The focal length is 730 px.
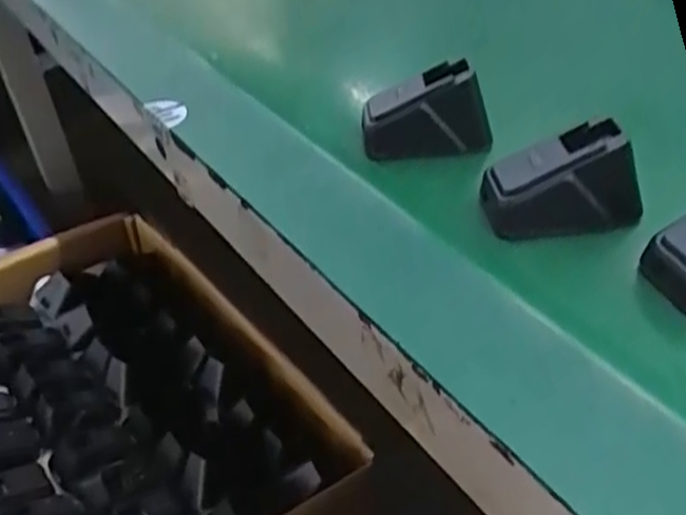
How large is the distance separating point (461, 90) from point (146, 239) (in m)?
0.519

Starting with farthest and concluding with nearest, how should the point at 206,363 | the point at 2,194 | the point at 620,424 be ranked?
the point at 2,194, the point at 206,363, the point at 620,424

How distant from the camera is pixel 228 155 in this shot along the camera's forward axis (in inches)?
18.15

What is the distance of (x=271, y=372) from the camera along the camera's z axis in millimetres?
667

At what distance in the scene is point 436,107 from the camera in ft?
1.236

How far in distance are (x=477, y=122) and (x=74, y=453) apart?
44.9cm

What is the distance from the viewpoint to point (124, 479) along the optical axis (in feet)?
2.041

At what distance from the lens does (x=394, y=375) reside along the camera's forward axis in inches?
11.57

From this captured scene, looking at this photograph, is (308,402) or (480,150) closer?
(480,150)

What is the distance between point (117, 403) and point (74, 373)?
59 mm

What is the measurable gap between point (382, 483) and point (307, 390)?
0.365 feet

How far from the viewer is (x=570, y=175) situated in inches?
12.62

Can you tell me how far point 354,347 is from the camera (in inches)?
12.50

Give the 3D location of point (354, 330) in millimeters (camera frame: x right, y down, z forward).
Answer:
(5, 31, 310)

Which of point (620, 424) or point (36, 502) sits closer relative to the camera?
point (620, 424)

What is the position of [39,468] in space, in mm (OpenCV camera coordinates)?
(-266, 184, 639)

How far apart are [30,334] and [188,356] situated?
0.532ft

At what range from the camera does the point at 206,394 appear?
0.691 metres

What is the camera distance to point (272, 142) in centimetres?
44.9

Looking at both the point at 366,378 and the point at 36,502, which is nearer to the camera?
the point at 366,378

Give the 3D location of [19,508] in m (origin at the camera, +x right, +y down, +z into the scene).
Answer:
(-0.261, 0.202, 0.588)

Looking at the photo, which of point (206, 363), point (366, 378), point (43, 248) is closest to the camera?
point (366, 378)

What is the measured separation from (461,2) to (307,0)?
14.15 inches
